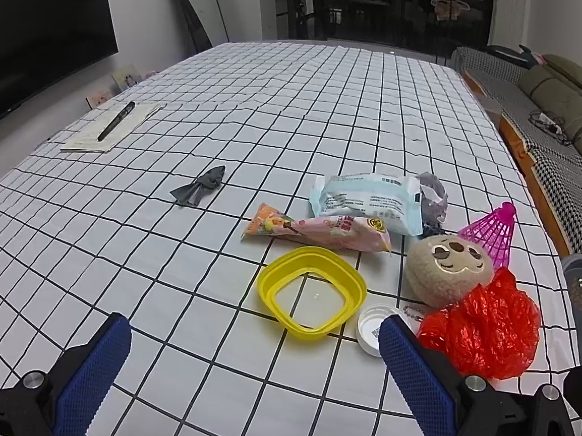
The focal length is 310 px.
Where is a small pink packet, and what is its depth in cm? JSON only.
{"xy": [362, 234], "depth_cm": 23.9}
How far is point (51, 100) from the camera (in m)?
1.15
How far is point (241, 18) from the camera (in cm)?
199.4
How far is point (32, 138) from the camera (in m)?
1.12
